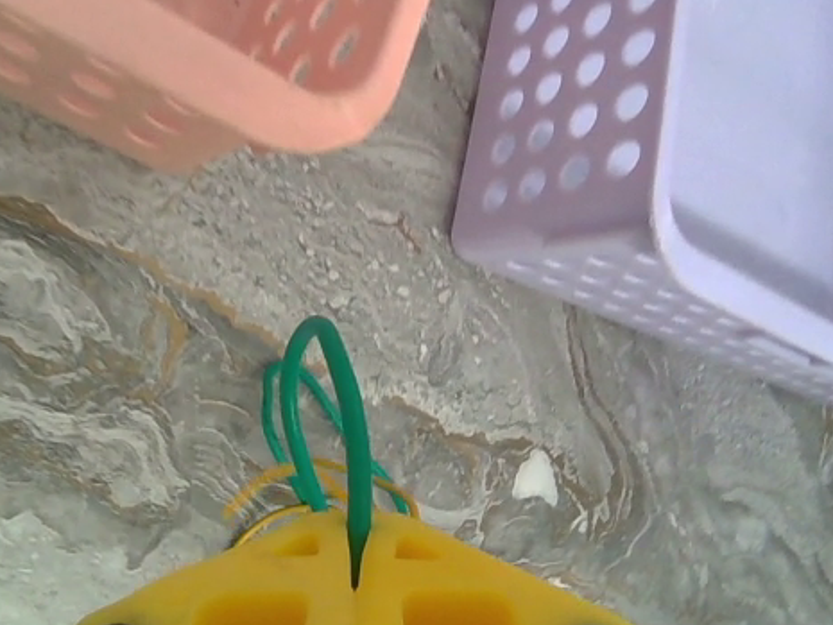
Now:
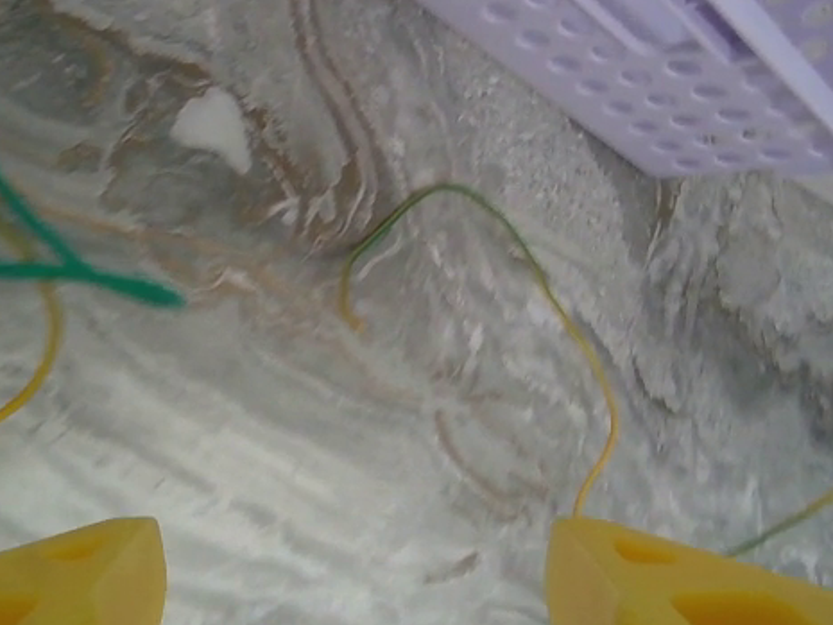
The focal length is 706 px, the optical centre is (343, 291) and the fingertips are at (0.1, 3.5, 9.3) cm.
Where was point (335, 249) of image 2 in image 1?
[611, 540]
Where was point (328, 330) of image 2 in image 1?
[611, 602]
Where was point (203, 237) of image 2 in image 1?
[535, 560]
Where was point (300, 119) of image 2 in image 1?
[584, 451]
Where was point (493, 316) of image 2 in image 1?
[714, 554]
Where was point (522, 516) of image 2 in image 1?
out of view
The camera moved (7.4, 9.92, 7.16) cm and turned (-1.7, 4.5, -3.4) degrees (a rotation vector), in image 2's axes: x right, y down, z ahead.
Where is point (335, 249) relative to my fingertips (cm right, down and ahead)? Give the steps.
Match in image 1: (611, 540)
Lens distortion: small
With the camera's turn undone = (611, 540) rotated by (1.7, -4.5, 3.4) degrees = (533, 524)
Disparity in y = 524 - 249 = 275 px
Pixels from centre = 524 - 291 = 233 px
Depth = (focal length * move down - pixels from centre * move ahead) / disparity = (706 * 9.92 - 233 * 7.16) / 275 = (7003.52 - 1668.28) / 275 = 5335.24 / 275 = 19.4 cm
Right of the camera = (x - centre x) * depth / focal length = (335 - 343) * 19.4 / 706 = -0.2 cm
Down from the camera = (y - centre y) * depth / focal length = (249 - 291) * 19.4 / 706 = -1.2 cm
From the fingertips = (right, down, depth) - fingertips = (-0.2, -1.2, 19.4) - (0.1, 3.5, 9.3) = (-0.3, -4.7, 10.1) cm
Would the fingertips close on that exact spot? no
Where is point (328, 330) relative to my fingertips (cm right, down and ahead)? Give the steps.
Match in image 1: (611, 602)
Lens distortion: small
With the camera's turn undone = (611, 602) rotated by (1.7, -4.5, 3.4) degrees = (529, 583)
Disparity in y = 583 - 330 = 253 px
Pixels from centre = 583 - 291 = 292 px
Depth = (focal length * move down - pixels from centre * move ahead) / disparity = (706 * 9.92 - 292 * 7.16) / 253 = (7003.52 - 2090.72) / 253 = 4912.8 / 253 = 19.4 cm
Right of the camera = (x - centre x) * depth / focal length = (328 - 343) * 19.4 / 706 = -0.4 cm
Down from the camera = (y - centre y) * depth / focal length = (330 - 291) * 19.4 / 706 = 1.1 cm
From the fingertips = (right, down, depth) - fingertips = (-0.4, 1.1, 19.4) - (0.1, 3.5, 9.3) = (-0.5, -2.4, 10.1) cm
Would the fingertips close on that exact spot? no
